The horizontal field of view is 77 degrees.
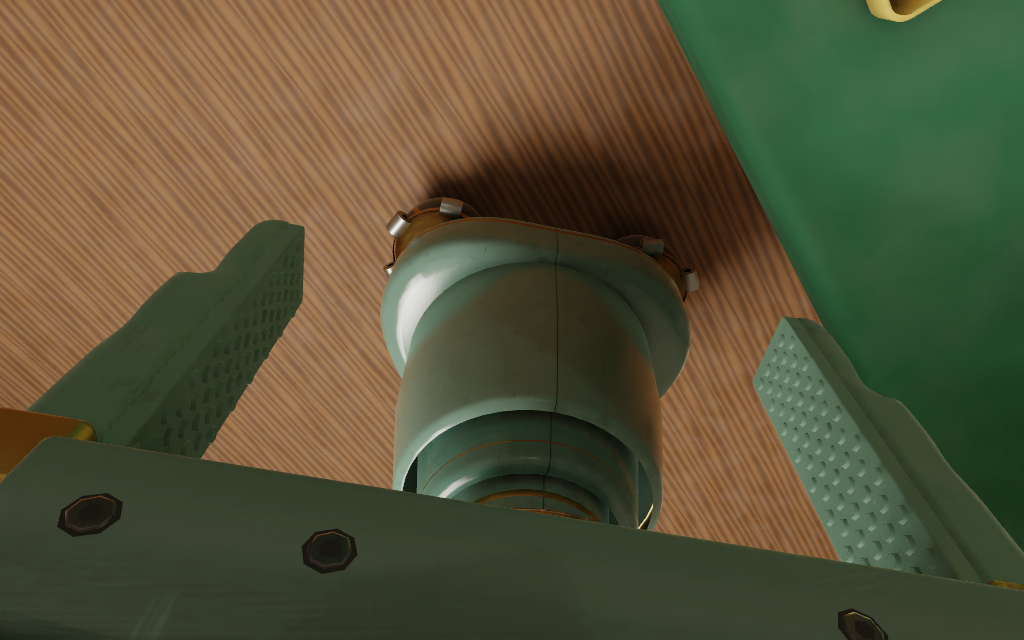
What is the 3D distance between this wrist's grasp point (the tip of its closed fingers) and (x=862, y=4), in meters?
0.23

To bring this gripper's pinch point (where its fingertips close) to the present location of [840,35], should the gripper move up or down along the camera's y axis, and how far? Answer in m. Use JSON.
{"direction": "up", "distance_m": 0.123}

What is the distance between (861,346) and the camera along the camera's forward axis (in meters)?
0.37

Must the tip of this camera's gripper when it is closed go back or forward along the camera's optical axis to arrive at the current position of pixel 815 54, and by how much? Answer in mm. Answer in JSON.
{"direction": "forward", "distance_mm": 137}

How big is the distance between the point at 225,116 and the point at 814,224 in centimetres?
99.7

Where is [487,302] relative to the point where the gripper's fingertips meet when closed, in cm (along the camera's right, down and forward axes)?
(-3.8, -1.9, 65.8)

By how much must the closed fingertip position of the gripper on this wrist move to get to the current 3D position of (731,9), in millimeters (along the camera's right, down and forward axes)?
(89, -133, 129)

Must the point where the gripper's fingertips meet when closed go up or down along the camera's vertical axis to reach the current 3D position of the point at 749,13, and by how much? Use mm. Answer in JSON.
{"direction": "up", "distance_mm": 131}

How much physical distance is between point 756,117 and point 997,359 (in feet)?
0.69

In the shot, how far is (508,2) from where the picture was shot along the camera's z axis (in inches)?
37.73

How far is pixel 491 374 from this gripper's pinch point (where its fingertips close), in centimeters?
55.2

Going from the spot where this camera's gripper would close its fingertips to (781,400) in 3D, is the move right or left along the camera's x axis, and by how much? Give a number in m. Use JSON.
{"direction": "right", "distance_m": 0.054}

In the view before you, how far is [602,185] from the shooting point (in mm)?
1095

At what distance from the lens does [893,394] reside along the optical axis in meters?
0.38

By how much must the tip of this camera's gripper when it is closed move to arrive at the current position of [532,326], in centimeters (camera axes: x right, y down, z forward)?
(1.7, 1.0, 60.1)

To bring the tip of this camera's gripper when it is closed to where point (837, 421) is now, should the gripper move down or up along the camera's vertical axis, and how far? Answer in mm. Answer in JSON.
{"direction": "down", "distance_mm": 22}

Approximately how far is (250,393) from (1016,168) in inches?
51.81

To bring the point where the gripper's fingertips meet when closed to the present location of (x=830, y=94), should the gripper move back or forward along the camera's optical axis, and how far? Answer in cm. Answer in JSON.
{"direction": "forward", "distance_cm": 14.6}

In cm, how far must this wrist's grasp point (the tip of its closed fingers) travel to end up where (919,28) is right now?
25.0

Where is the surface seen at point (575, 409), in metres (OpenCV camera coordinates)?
(0.066, 0.093, 0.669)
